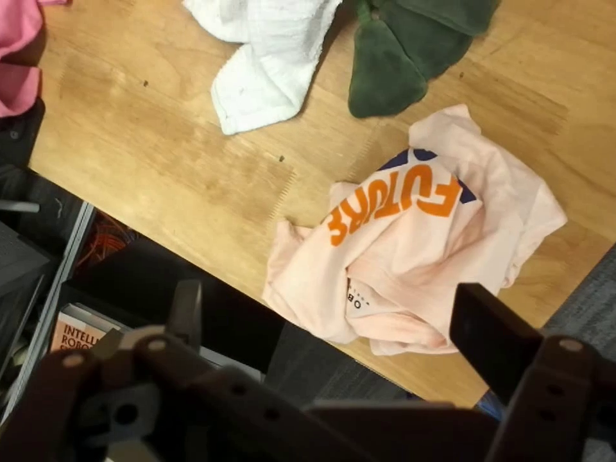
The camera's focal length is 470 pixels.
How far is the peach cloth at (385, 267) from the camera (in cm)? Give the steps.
Physical span ≈ 21.9 cm
Edge pixels: (319, 337), (500, 147)
Span in pixels = √((500 - 319)² + (337 - 147)²) = 262 px
Depth = focal length × physical span / span in pixels = 470 × 21.9 / 262 = 39.3 cm
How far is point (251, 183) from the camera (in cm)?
48.2
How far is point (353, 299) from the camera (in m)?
0.401
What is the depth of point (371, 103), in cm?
42.0
